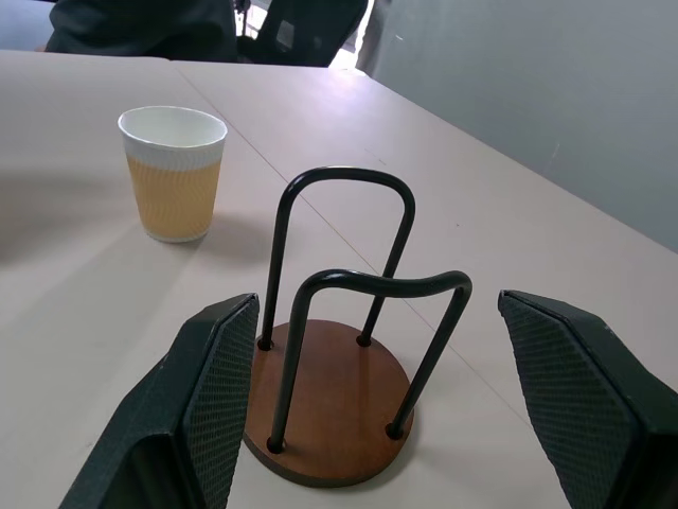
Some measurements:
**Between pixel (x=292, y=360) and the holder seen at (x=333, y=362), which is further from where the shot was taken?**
The holder seen at (x=333, y=362).

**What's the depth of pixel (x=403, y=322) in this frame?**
Pixel (x=403, y=322) sits about 30.4 centimeters away.

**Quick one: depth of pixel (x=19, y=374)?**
21.1 centimeters, roughly.

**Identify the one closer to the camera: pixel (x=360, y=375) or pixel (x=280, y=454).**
Pixel (x=280, y=454).

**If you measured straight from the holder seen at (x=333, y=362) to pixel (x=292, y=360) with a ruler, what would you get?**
Close to 9.0 centimeters.

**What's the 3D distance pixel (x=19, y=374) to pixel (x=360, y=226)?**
Around 27.8 centimeters.

